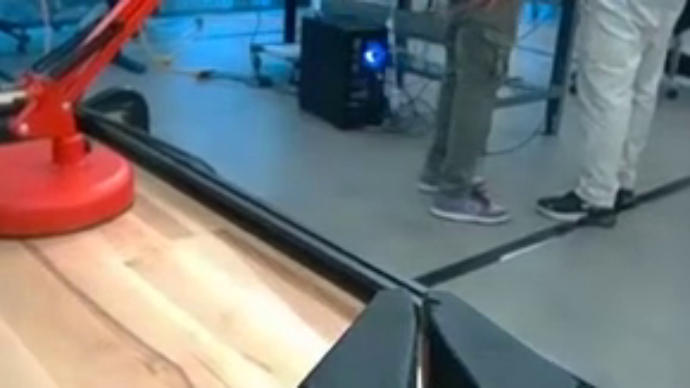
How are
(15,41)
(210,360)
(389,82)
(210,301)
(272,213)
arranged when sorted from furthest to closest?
(15,41), (389,82), (272,213), (210,301), (210,360)

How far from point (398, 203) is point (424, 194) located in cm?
13.5

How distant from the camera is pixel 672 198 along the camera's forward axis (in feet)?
9.14

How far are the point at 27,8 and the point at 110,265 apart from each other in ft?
12.27

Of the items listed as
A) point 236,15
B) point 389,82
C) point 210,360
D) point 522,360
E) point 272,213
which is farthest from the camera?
point 236,15

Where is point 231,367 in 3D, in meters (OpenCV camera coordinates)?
(-0.061, 0.094, 0.418)

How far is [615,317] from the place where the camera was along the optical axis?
1.95 meters

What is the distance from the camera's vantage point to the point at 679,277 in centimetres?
219.2

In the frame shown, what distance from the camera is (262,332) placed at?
0.45 metres

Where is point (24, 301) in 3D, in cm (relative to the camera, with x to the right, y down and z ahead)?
(-19.3, 6.5, 46.9)

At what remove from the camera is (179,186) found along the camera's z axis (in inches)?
25.78

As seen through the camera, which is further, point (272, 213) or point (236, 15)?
point (236, 15)

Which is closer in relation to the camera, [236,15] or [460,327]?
[460,327]

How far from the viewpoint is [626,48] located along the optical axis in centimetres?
221.7

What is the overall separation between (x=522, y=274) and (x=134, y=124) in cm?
154.5

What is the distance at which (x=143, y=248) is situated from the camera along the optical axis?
0.54m

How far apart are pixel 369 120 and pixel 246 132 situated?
0.59 metres

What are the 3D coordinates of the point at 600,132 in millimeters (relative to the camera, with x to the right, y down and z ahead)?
(782, -188, 2354)

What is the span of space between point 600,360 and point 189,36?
3.29 metres

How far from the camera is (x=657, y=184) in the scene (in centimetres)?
291.0

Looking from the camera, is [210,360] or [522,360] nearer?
[522,360]

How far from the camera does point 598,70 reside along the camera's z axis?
7.455 feet

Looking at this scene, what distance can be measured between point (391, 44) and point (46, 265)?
305.4 cm
